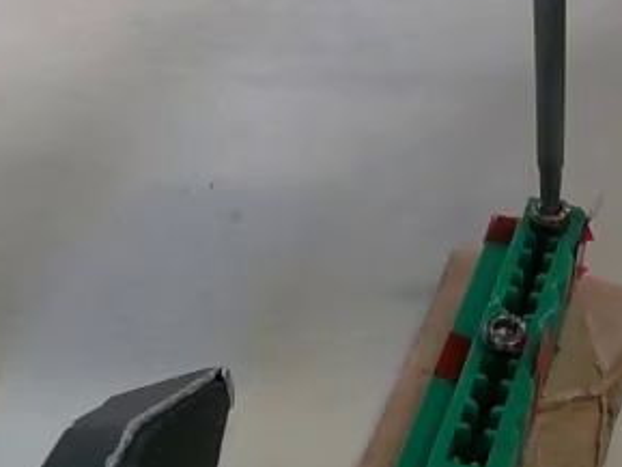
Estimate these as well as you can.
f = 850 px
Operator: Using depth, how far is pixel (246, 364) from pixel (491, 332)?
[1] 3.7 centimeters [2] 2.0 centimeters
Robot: 1
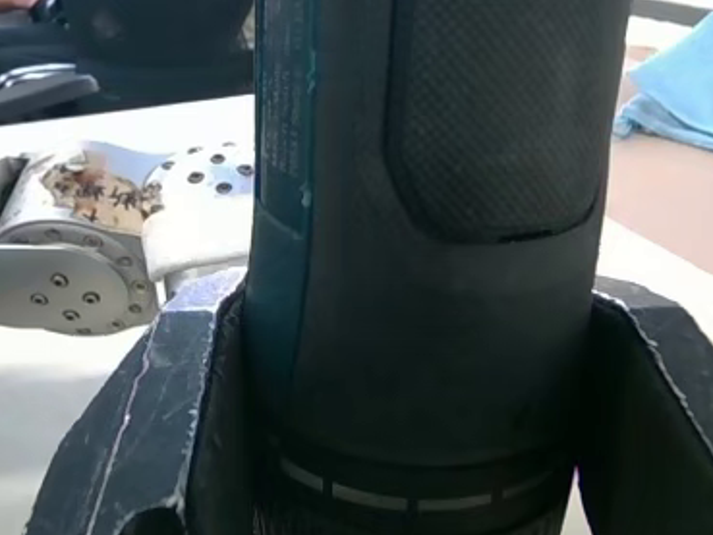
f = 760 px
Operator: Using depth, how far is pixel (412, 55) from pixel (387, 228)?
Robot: 1.5 centimeters
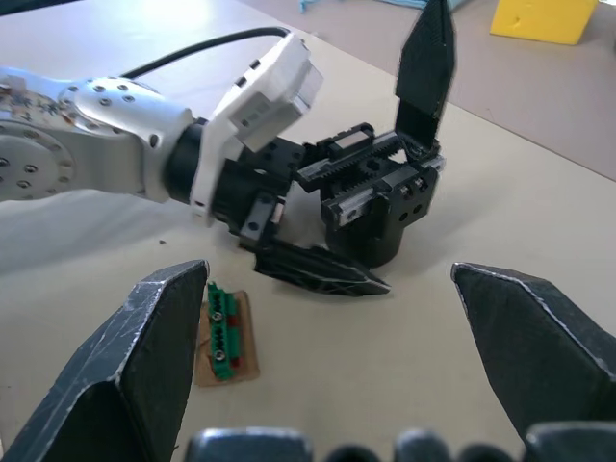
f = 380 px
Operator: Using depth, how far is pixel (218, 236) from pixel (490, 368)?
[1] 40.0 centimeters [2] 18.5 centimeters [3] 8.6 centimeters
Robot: 2
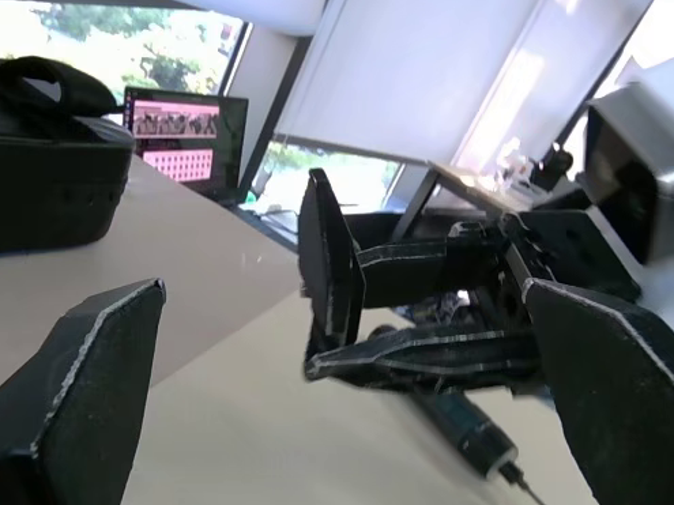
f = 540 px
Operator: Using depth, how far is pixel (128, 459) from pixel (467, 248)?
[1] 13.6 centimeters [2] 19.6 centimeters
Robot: 1
